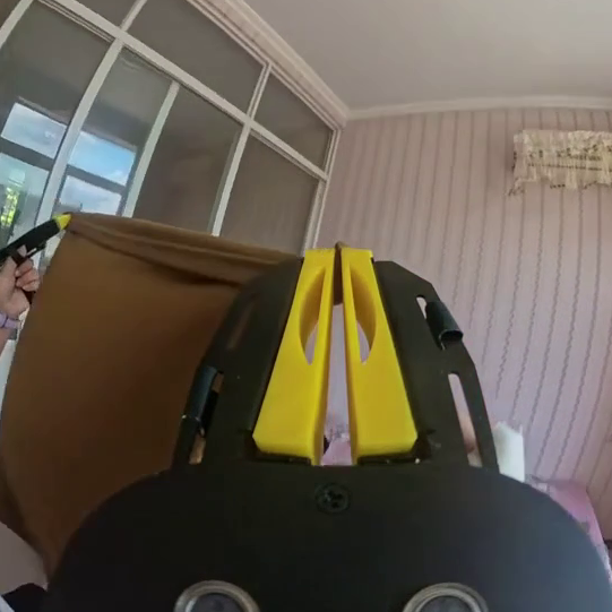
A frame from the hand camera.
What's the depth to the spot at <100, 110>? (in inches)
53.8 inches

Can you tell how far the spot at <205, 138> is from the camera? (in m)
1.879 meters

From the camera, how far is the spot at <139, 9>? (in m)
1.229 meters

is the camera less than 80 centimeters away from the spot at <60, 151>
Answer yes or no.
No

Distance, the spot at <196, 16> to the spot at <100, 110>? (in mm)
938 millimeters

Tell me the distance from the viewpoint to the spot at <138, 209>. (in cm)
170.7 centimeters

